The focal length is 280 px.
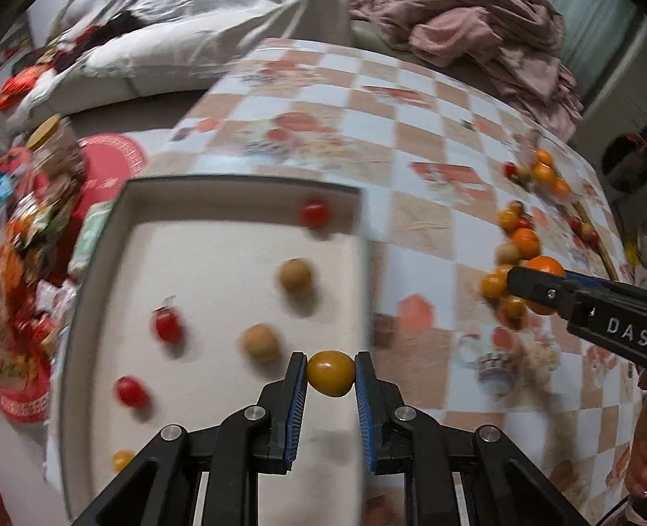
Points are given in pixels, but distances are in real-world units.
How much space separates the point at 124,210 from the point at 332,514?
0.290 metres

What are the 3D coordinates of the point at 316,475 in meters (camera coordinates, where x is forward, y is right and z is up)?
(0.140, -0.006, -0.135)

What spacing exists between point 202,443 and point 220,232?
0.179m

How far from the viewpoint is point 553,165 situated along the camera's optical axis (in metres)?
0.316

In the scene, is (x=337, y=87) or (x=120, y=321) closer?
(x=120, y=321)

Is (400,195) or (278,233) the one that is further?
(400,195)

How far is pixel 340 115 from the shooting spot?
1.000ft

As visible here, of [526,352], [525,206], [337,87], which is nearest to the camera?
[526,352]

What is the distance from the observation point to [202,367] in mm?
163

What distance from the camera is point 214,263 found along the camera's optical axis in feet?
0.657

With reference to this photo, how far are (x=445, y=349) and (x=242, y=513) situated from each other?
0.637 ft

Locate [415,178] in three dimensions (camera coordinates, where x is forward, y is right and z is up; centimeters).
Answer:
(26.9, 9.5, 9.0)

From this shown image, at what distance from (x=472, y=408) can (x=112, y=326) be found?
29.2 centimetres

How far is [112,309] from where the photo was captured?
0.566 ft

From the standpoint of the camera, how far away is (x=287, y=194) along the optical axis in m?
0.216

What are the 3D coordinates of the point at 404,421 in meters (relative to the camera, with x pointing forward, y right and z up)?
(0.066, 0.023, -0.044)

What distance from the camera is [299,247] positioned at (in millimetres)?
215

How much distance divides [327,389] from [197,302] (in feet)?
0.406

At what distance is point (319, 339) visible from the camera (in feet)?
0.601

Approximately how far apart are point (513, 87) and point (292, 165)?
34.95 inches

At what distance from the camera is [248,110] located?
296mm

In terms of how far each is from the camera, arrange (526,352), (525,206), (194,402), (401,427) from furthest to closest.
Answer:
(525,206) → (526,352) → (194,402) → (401,427)

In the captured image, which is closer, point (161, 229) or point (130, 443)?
point (130, 443)
